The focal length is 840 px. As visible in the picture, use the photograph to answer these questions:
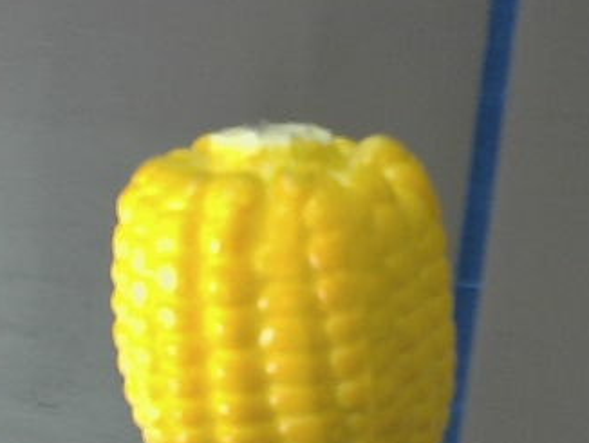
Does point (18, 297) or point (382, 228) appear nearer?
point (382, 228)

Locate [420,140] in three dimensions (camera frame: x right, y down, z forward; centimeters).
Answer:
(4.3, -2.8, 29.2)

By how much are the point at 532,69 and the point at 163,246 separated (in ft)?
0.70

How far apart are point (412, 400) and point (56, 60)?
203mm

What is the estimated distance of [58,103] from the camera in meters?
0.28

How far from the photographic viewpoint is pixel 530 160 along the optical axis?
296 millimetres

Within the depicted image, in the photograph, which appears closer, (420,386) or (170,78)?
(420,386)

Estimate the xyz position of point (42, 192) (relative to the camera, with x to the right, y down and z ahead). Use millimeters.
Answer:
(-88, -10, 285)

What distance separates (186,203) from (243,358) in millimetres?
21

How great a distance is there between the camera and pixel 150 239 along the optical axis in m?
0.11

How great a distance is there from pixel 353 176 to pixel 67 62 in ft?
0.63

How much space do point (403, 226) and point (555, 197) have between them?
7.90 inches

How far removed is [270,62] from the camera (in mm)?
283

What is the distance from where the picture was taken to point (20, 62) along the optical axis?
27.6 centimetres

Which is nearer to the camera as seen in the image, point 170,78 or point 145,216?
point 145,216

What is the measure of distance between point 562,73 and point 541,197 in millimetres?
43

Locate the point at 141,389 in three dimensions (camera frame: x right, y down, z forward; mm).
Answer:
(-21, 23, 116)

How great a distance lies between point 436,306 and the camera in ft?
0.39

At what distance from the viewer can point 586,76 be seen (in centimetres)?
29.2

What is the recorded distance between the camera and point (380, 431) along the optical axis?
113 millimetres

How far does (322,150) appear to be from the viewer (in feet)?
0.38
